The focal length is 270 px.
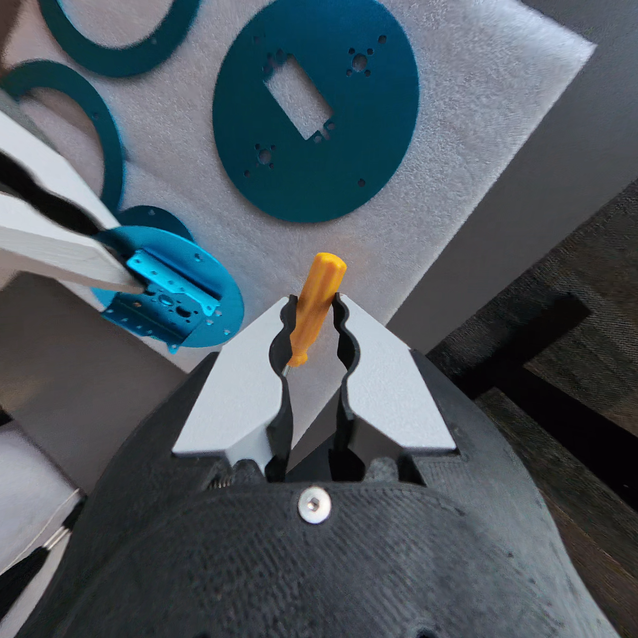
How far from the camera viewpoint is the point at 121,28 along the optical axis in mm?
166

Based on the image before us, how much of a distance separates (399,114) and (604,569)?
4.727ft

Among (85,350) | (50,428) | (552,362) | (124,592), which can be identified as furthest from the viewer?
(552,362)

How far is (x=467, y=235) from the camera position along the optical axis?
0.154 metres

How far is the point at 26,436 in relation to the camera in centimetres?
25.8

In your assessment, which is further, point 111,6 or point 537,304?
point 537,304

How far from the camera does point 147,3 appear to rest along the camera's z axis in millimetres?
161

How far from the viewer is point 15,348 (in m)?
0.231

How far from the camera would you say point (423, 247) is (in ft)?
0.515

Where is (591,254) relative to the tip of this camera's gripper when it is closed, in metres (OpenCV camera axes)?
(0.741, -0.162, 0.573)

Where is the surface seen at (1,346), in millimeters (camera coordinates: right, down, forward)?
(-276, 24, 233)

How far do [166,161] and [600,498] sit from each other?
52.45 inches

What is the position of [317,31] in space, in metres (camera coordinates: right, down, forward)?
(-0.001, -0.157, 0.147)

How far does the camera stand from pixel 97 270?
11.4cm

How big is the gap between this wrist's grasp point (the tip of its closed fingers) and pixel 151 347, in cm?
13.8

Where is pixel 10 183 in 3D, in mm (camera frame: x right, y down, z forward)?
(-129, -57, 112)

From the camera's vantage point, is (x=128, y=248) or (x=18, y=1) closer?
(x=128, y=248)

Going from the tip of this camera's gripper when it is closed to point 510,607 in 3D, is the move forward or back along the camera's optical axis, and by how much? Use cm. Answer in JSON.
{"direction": "back", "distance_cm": 11.4}

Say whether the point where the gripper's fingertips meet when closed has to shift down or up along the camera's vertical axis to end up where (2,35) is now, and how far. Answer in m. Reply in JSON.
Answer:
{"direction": "up", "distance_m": 0.182}

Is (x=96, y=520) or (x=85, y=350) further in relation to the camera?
(x=85, y=350)

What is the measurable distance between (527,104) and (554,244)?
73 mm

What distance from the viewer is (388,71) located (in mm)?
144

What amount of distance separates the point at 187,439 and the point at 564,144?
0.698 ft

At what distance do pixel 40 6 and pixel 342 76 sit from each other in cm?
20.2

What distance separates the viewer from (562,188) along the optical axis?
0.467 feet

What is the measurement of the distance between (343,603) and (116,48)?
0.917 ft

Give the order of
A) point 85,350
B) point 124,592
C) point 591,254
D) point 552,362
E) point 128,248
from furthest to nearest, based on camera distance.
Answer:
point 552,362
point 591,254
point 85,350
point 128,248
point 124,592
